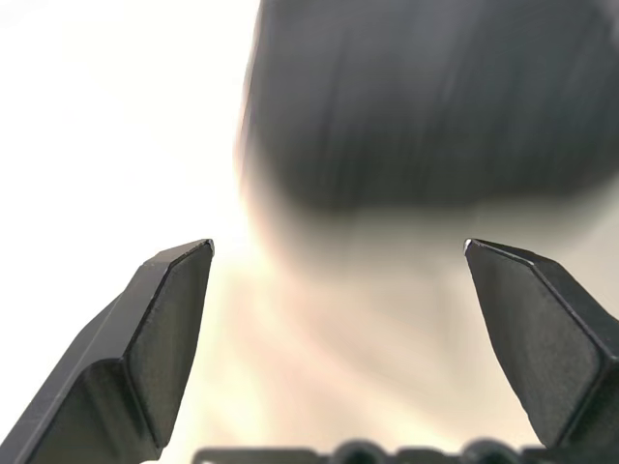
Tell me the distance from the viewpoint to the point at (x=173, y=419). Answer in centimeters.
I'd say 7.3 cm.

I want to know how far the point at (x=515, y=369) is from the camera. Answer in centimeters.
Maybe 7.9 cm.

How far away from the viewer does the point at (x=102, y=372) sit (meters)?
About 0.057 m from the camera.

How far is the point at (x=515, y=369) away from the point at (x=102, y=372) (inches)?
Just about 3.1 in.

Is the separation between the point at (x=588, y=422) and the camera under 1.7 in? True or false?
False.

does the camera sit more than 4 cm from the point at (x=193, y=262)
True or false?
True.

